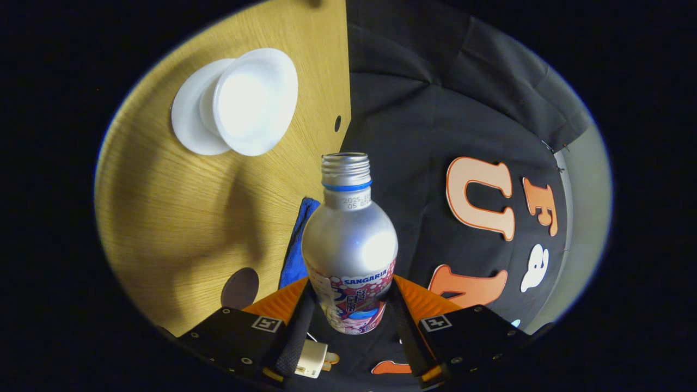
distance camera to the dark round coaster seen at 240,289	0.153 meters
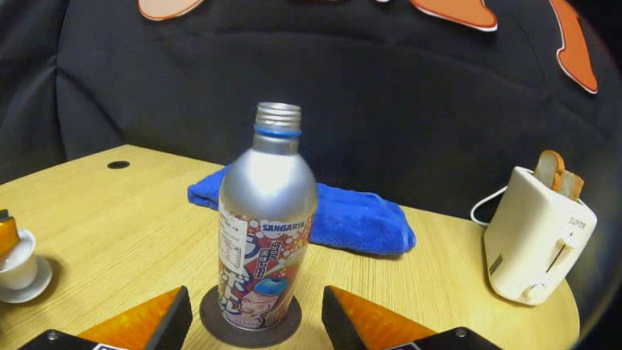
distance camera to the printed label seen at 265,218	0.107 meters
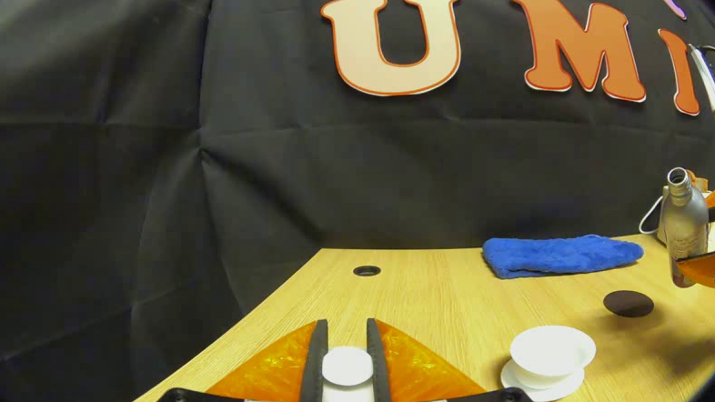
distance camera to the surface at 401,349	0.107 meters
